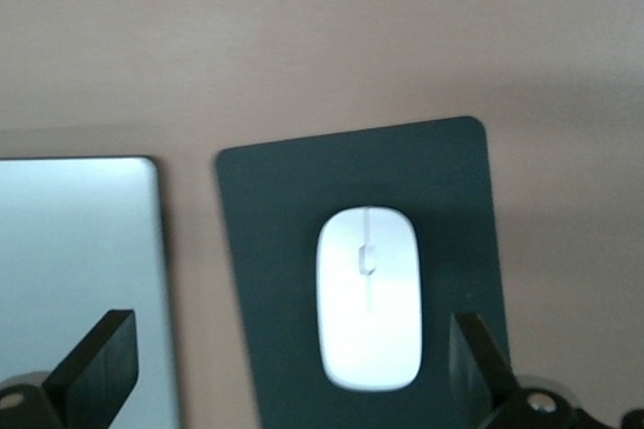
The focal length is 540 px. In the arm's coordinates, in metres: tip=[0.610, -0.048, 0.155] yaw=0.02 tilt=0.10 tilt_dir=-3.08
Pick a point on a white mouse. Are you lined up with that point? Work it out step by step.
White mouse: at (367, 248)
Where the gripper would land: (335, 221)
Gap right in the image ≈ 0.019 m
Gap up in the image ≈ -0.015 m
Image right, in the arm's axes = (cos(yaw), sin(yaw)) = (cos(0.02), sin(0.02)) = (1.000, 0.020)
Image up, in the arm's axes = (-sin(yaw), cos(yaw)) = (-0.020, 1.000)
Move = gap right * image right + gap up * image up = 0.019 * (1.000, 0.020) + (-0.015) * (-0.020, 1.000) = (0.019, -0.015) m
Target = tip + move = (0.610, -0.048) + (0.019, -0.015) = (0.629, -0.063) m
Length of the move = sqrt(0.019^2 + (-0.015)^2) = 0.024 m
Lined up (within 0.02 m)? 0.024 >= 0.02, so no
